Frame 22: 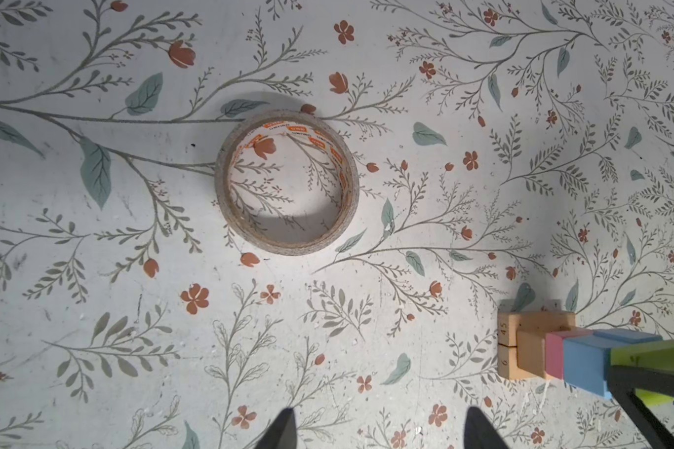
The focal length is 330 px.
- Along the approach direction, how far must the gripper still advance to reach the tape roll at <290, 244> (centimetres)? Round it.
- 13 cm
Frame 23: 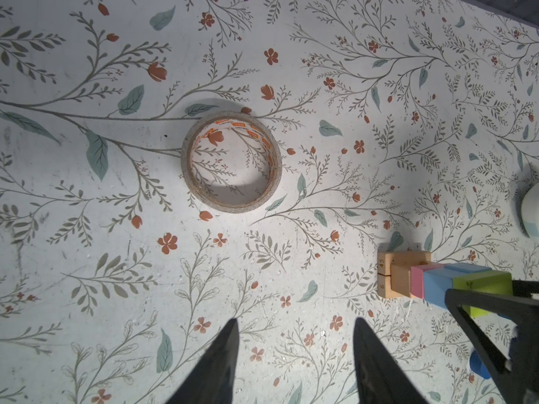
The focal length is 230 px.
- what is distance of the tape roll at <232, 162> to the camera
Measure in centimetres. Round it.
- 23 cm
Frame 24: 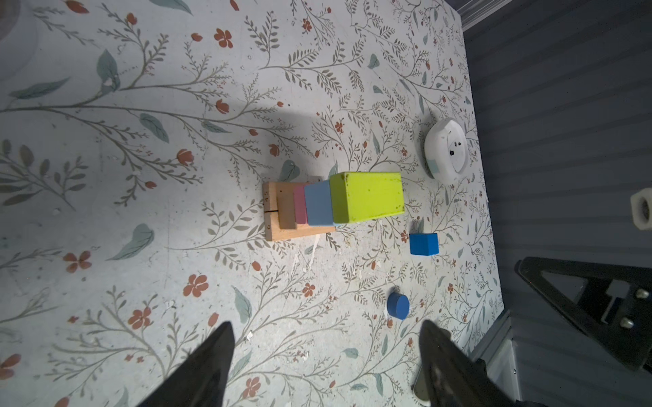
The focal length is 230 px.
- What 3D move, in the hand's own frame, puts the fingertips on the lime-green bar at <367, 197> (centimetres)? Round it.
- 3 cm right, 2 cm up, 7 cm forward
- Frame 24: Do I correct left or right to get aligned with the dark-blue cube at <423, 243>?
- Right
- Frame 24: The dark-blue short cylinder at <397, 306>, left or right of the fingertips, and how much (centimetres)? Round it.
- 10 cm right
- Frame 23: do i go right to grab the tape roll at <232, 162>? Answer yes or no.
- No
